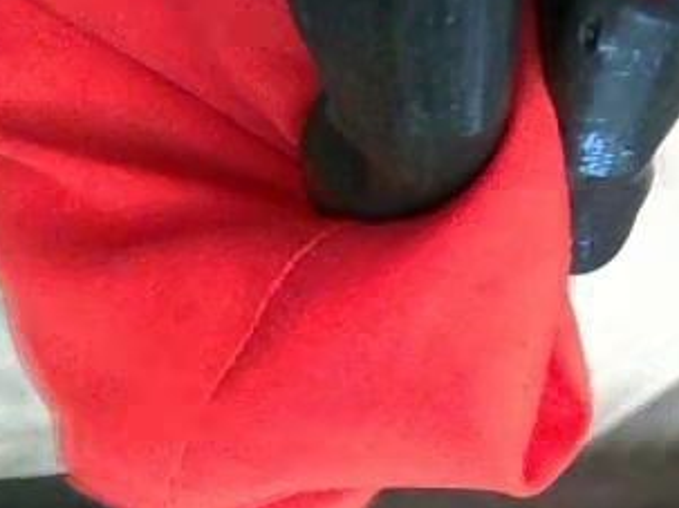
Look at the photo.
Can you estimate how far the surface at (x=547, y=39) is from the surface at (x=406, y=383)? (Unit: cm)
3.0 cm
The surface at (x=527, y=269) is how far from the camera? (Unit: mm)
66 mm
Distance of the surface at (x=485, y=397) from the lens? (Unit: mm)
70 mm
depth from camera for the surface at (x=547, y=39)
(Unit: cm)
6.3 cm
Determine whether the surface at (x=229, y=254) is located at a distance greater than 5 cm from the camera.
yep
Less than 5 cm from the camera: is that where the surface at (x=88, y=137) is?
nope
